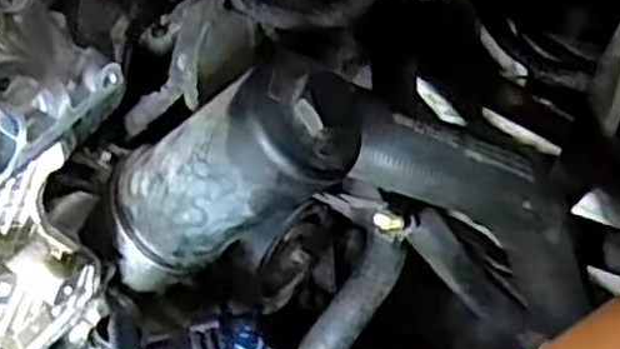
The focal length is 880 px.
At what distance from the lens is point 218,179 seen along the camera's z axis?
39.1 cm

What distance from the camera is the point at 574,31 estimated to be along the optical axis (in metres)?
0.67

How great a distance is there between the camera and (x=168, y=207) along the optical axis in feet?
1.38

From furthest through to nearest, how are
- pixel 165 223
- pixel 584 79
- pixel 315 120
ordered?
pixel 584 79
pixel 165 223
pixel 315 120

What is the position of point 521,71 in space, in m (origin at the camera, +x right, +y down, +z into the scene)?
(0.162, -0.079, 0.683)

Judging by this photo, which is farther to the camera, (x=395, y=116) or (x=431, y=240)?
(x=431, y=240)

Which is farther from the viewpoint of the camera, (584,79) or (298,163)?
(584,79)

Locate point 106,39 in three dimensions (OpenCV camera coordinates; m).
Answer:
(-0.100, -0.067, 0.430)

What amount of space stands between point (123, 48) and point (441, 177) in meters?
0.17

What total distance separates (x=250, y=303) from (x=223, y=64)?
0.465 ft

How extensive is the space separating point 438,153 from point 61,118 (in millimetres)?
203

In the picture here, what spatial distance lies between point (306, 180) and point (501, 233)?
0.14 meters

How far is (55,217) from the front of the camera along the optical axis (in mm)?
430

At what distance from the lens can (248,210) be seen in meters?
0.40

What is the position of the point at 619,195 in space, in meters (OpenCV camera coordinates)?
(0.209, 0.014, 0.610)

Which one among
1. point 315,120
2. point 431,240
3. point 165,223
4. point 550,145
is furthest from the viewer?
point 550,145

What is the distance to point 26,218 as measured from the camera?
361 mm

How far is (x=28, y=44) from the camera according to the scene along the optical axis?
302 millimetres

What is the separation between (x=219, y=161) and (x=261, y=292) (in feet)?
0.48

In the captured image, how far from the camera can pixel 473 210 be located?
1.533ft

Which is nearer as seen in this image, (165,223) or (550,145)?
(165,223)

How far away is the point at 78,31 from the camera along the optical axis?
0.44 m
